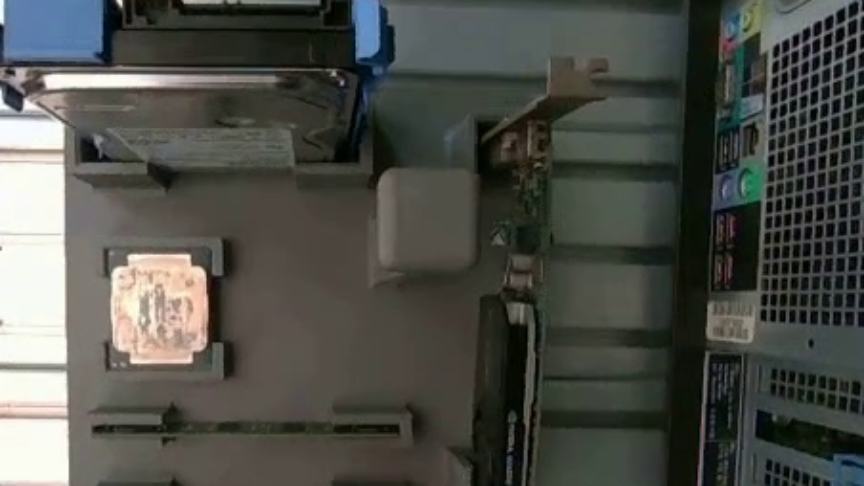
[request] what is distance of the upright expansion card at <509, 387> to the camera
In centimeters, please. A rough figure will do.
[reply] It's about 28 centimeters away.
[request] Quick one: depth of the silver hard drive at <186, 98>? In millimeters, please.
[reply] That's 215 millimeters.
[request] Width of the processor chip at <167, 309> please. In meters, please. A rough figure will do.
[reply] Close to 0.05 meters.
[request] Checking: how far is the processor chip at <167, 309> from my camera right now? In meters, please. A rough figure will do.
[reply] Roughly 0.34 meters from the viewpoint.
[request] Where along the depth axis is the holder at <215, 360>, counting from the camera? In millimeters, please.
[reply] I'd estimate 340 millimeters.
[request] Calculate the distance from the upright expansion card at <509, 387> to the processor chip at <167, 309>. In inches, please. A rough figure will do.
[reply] Looks like 6 inches.
